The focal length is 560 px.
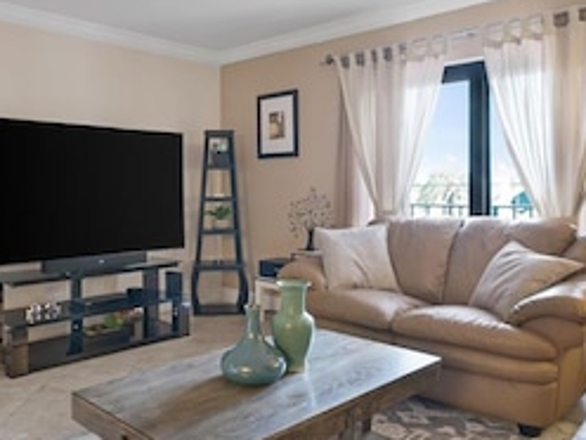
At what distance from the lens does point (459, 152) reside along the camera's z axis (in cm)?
410

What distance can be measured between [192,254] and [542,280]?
3176mm

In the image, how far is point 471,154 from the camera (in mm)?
4034

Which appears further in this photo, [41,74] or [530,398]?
[41,74]

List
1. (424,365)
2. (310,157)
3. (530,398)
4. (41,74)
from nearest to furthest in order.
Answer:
(424,365), (530,398), (41,74), (310,157)

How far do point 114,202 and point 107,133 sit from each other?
0.51 meters

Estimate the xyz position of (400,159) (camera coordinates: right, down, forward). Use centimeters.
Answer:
(77, -47, 417)

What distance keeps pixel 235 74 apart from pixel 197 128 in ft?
2.13

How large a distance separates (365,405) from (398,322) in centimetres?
116

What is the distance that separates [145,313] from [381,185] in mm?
2007

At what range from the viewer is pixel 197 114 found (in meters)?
5.23

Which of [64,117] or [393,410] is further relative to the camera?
[64,117]

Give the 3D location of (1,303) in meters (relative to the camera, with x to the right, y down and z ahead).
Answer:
(-1.90, 0.52, 3.57)

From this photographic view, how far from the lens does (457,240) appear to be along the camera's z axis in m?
3.61

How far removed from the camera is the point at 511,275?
9.97 feet

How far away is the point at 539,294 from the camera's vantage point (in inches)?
111

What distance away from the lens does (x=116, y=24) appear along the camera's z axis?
4266 millimetres

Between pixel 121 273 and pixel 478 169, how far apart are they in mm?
2678

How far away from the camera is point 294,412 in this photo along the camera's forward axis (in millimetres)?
1797

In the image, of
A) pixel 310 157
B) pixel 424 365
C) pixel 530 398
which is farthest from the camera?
pixel 310 157

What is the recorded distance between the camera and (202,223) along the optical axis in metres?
4.97

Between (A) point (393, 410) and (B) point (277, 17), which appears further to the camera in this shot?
(B) point (277, 17)

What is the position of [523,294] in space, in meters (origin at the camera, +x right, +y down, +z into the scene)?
(1.12, 0.34, 2.92)
